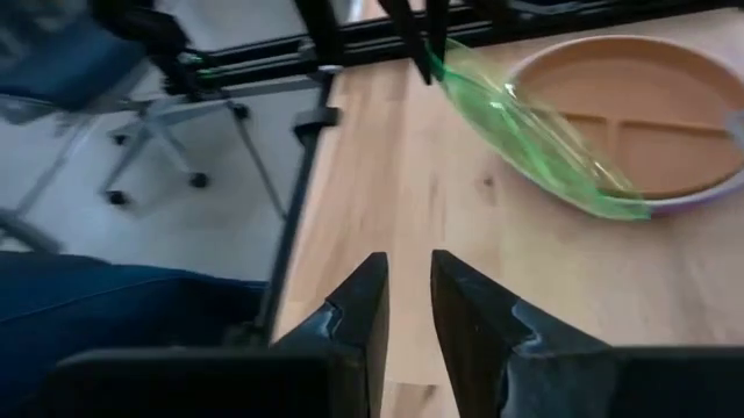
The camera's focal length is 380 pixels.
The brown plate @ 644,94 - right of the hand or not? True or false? True.
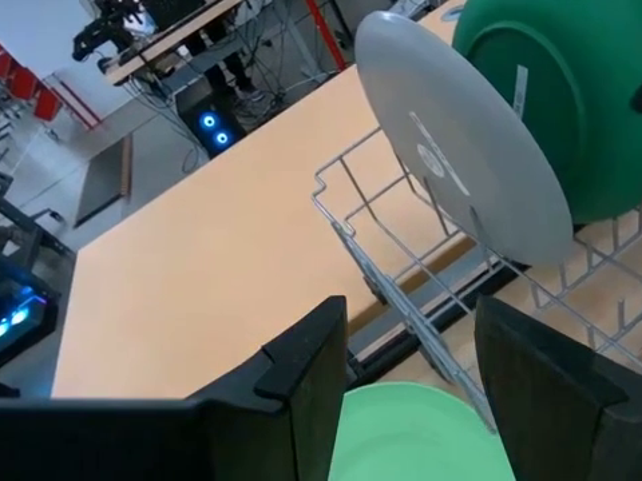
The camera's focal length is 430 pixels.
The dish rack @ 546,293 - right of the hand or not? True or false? True.
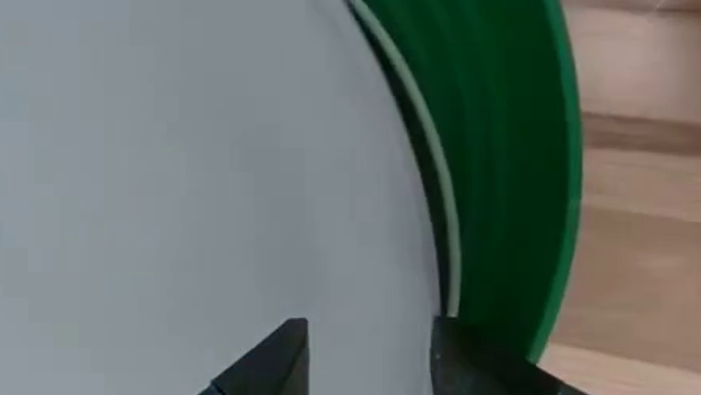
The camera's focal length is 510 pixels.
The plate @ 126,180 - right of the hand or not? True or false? False.
